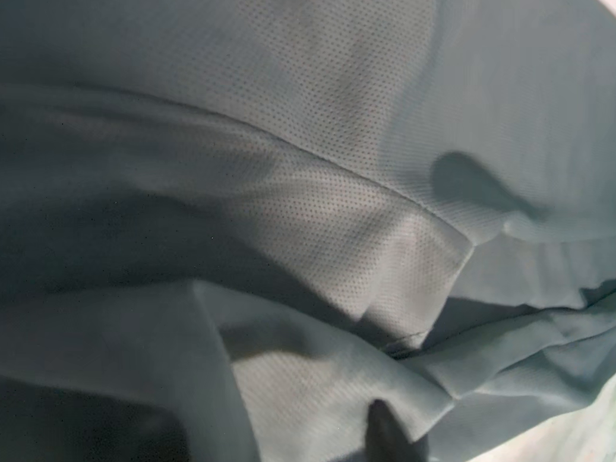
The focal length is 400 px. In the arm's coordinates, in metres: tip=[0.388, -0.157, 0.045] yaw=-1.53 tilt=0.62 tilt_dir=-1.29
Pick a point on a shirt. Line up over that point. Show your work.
Shirt: pixel (173, 78)
Spot straight below the gripper: (264, 380)
Offset right in the image ≈ -0.011 m
Offset up in the image ≈ 0.071 m
Image right, in the arm's axes = (cos(yaw), sin(yaw)) = (cos(-1.53), sin(-1.53)) = (0.041, -0.999)
Image up, in the arm's axes = (-sin(yaw), cos(yaw)) = (0.999, 0.041)
Move = offset right × image right + offset up × image up = -0.011 × (0.041, -0.999) + 0.071 × (0.999, 0.041) = (0.070, 0.014) m
Goal = tip + move = (0.388, -0.157) + (0.070, 0.014) = (0.458, -0.143) m
Distance to move = √(0.070² + 0.014²) = 0.071 m
Lined up before the move (within 0.02 m)? 0.071 ≥ 0.02, so no
